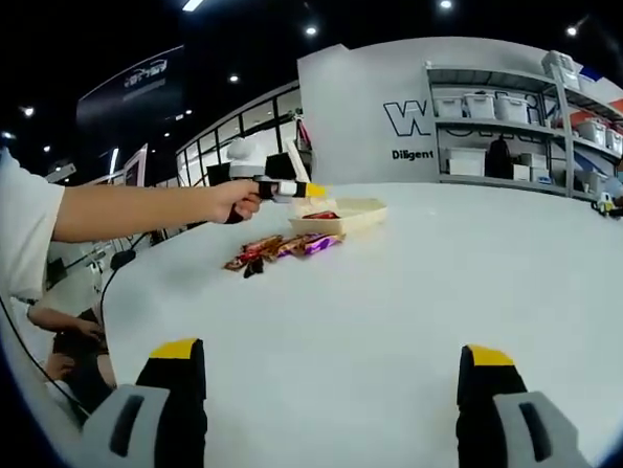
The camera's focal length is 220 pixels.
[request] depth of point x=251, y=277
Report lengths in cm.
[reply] About 28.7 cm from the camera.
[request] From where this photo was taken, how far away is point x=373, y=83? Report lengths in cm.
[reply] 219.9 cm from the camera.
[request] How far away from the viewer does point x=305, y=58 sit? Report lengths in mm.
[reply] Roughly 2395 mm from the viewpoint.
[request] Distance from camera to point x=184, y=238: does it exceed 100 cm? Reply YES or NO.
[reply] NO
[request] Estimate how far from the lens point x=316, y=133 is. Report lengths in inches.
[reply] It's roughly 108.7 in from the lens.
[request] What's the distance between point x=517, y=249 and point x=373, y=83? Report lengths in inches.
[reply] Around 109.5 in, point to point.
